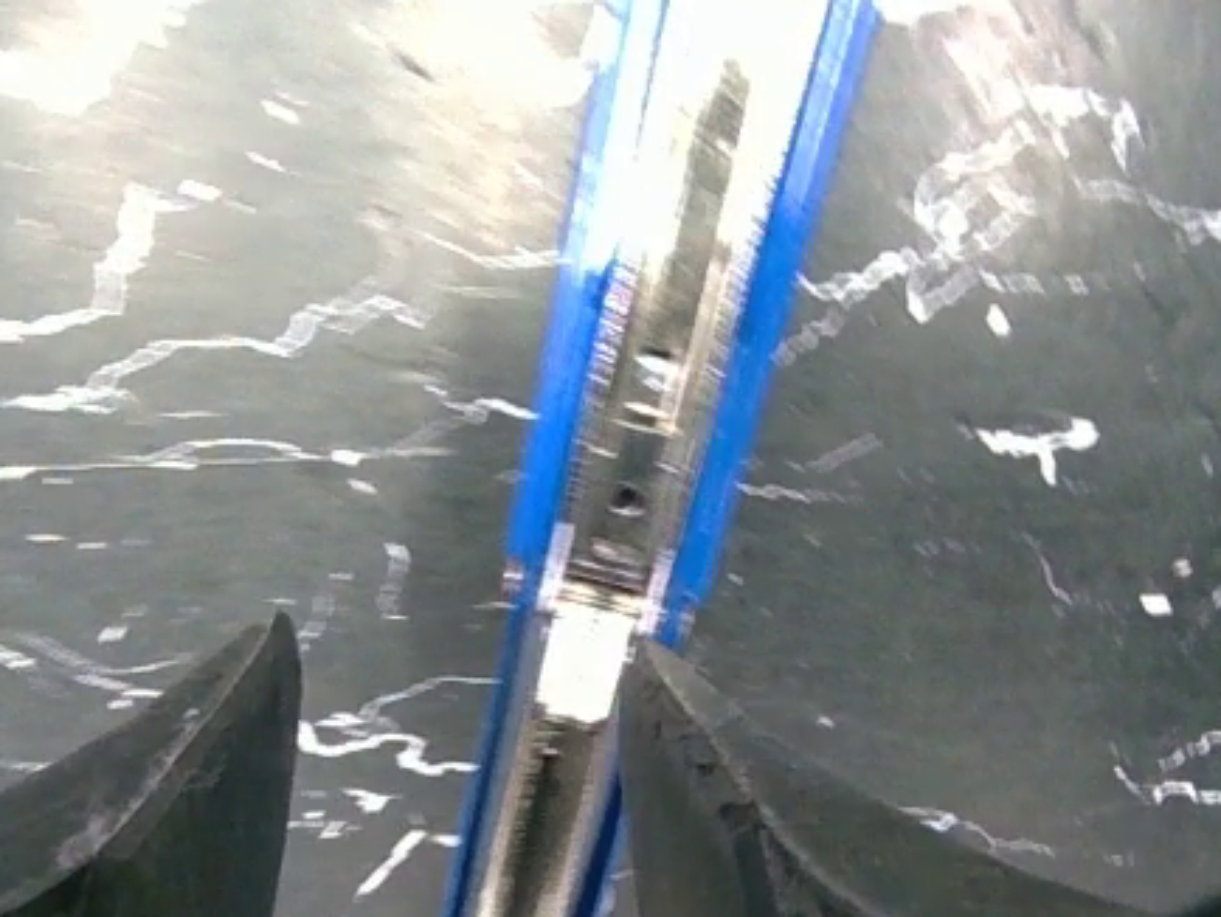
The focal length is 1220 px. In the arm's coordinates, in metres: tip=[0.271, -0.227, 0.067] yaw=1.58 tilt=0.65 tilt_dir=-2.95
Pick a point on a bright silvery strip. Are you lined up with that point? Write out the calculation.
Bright silvery strip: at (583, 668)
Where the gripper would land, going straight down: (499, 552)
Error right in the picture ≈ 0.015 m
Error up in the picture ≈ -0.016 m
Picture right, in the arm's axes = (cos(yaw), sin(yaw)) = (cos(1.58), sin(1.58)) = (-0.009, 1.000)
Picture up, in the arm's axes = (-sin(yaw), cos(yaw)) = (-1.000, -0.009)
Move = error right × picture right + error up × picture up = 0.015 × (-0.009, 1.000) + (-0.016) × (-1.000, -0.009) = (0.016, 0.015) m
Goal = tip + move = (0.271, -0.227) + (0.016, 0.015) = (0.287, -0.212) m
Length of the move = √(0.016² + 0.015²) = 0.022 m
Lined up (within 0.02 m)? 0.022 ≥ 0.02, so no
